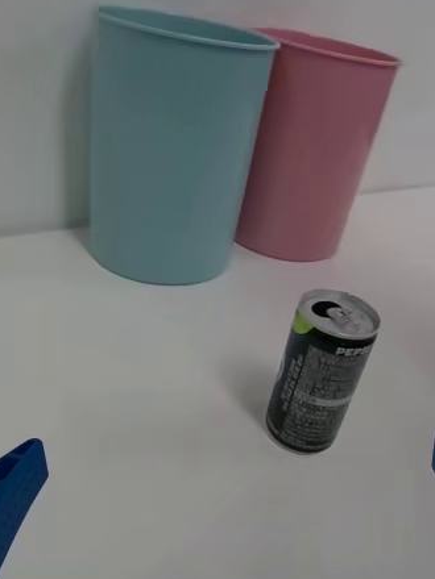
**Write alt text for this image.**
A dark drink can stands on a white surface in front of a blue-green bin and a pink bin.

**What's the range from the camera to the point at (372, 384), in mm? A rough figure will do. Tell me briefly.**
423 mm, roughly.

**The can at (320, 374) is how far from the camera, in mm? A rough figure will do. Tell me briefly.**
The depth is 313 mm.

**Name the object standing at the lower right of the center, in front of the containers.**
An opened drink can.

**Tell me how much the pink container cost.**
Can't tell from the photo.

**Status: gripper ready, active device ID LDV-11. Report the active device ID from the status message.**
LDV-11

